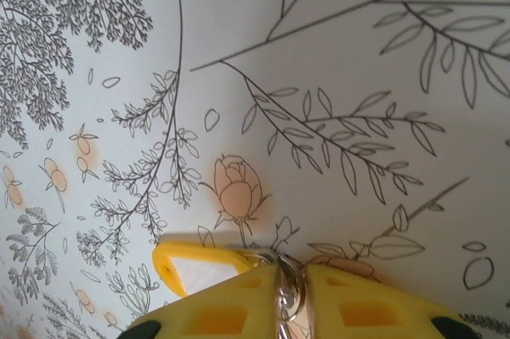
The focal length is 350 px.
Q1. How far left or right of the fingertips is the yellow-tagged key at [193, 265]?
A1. It comes to 3.3 centimetres to the left.

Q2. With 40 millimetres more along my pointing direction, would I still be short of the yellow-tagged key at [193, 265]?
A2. No.

